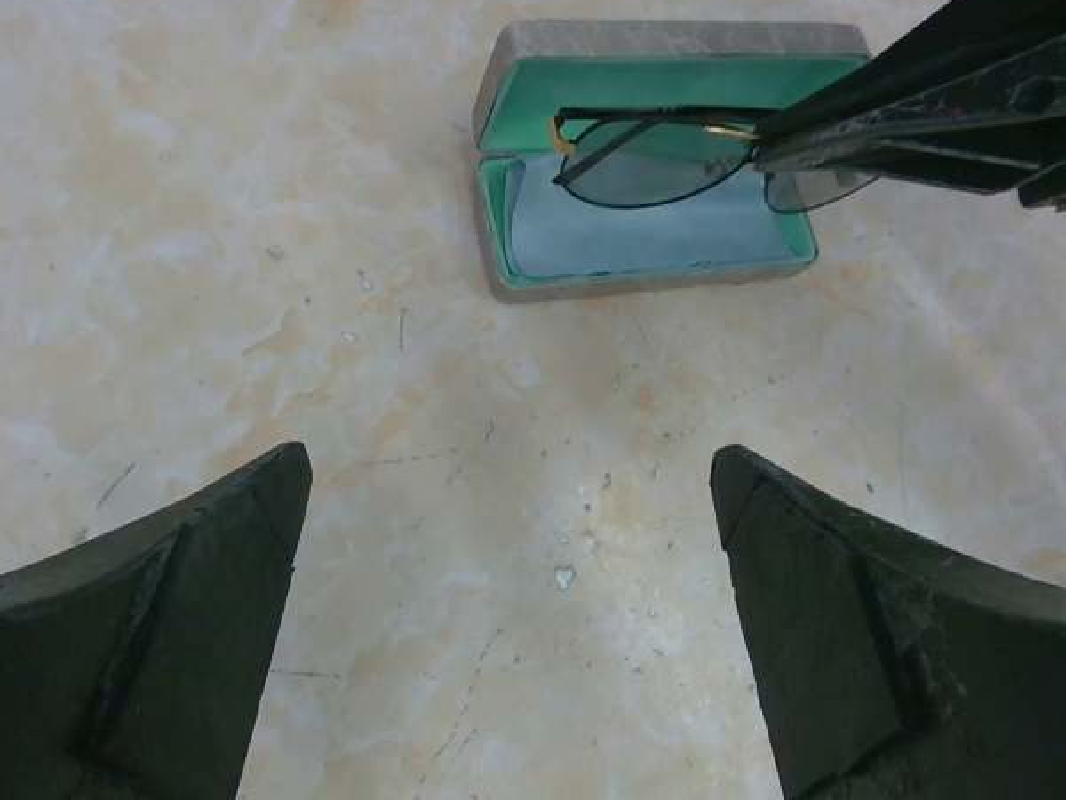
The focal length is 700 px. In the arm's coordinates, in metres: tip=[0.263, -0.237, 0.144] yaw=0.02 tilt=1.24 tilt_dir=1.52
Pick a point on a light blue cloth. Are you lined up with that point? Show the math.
Light blue cloth: at (562, 235)
Spot straight below the gripper: (446, 539)
Error right in the picture ≈ 0.046 m
Error up in the picture ≈ 0.132 m
Picture right, in the arm's axes = (cos(yaw), sin(yaw)) = (cos(0.02), sin(0.02)) = (1.000, 0.020)
Picture up, in the arm's axes = (-sin(yaw), cos(yaw)) = (-0.020, 1.000)
Move = error right × picture right + error up × picture up = 0.046 × (1.000, 0.020) + 0.132 × (-0.020, 1.000) = (0.043, 0.133) m
Goal = tip + move = (0.263, -0.237) + (0.043, 0.133) = (0.306, -0.104) m
Length of the move = √(0.043² + 0.133²) = 0.140 m
Lined up (within 0.02 m)? 0.140 ≥ 0.02, so no
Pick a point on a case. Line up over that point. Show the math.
Case: at (551, 66)
Spot straight below the gripper: (446, 539)
Error right in the picture ≈ 0.023 m
Error up in the picture ≈ 0.157 m
Picture right, in the arm's axes = (cos(yaw), sin(yaw)) = (cos(0.02), sin(0.02)) = (1.000, 0.020)
Picture up, in the arm's axes = (-sin(yaw), cos(yaw)) = (-0.020, 1.000)
Move = error right × picture right + error up × picture up = 0.023 × (1.000, 0.020) + 0.157 × (-0.020, 1.000) = (0.020, 0.157) m
Goal = tip + move = (0.263, -0.237) + (0.020, 0.157) = (0.283, -0.080) m
Length of the move = √(0.020² + 0.157²) = 0.158 m
Already lined up (within 0.02 m)? 0.158 ≥ 0.02, so no
